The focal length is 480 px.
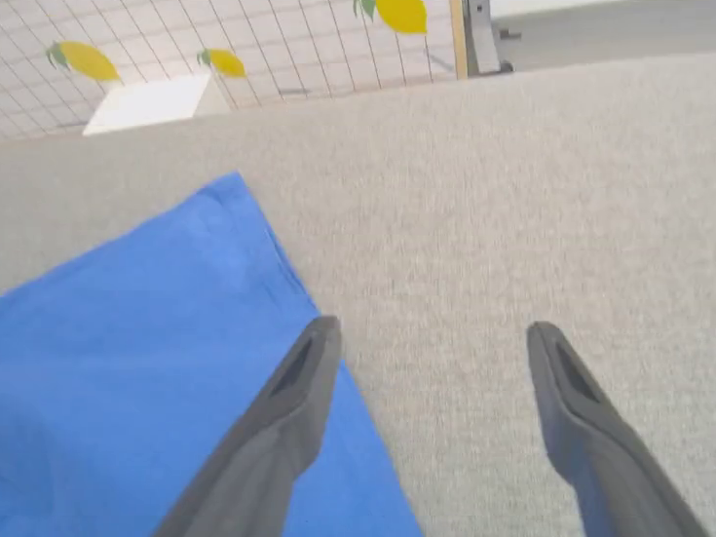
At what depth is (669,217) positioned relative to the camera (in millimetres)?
259

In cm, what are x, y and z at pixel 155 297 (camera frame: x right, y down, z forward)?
(-11.8, 1.8, 29.8)

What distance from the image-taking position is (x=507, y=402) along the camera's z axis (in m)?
0.217

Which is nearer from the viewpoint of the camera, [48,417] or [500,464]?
[500,464]

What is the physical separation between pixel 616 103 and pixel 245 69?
768mm

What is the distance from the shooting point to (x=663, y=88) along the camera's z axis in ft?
1.089

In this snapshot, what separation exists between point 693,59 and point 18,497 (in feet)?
1.712

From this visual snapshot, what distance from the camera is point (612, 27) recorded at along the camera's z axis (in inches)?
37.91

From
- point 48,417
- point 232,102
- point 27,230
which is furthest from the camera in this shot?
point 232,102

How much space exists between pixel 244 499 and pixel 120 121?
99.4 centimetres

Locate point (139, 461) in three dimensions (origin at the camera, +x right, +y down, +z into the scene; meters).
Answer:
(-0.102, 0.091, 0.234)

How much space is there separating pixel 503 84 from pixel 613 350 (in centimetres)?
24.5

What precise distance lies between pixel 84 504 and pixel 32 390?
7.4cm

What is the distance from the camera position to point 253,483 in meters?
0.070

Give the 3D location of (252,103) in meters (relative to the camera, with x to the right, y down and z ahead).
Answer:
(-0.205, -0.328, 0.999)

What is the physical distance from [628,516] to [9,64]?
123.4 centimetres

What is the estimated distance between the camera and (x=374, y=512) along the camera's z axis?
198 millimetres

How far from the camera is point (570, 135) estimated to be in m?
0.319

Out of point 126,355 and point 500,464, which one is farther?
point 126,355

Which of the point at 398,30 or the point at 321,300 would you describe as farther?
the point at 398,30

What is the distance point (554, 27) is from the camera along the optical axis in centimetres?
97.9

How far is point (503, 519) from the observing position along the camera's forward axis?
187 millimetres

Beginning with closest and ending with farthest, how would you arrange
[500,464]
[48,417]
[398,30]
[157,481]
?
[500,464] < [157,481] < [48,417] < [398,30]
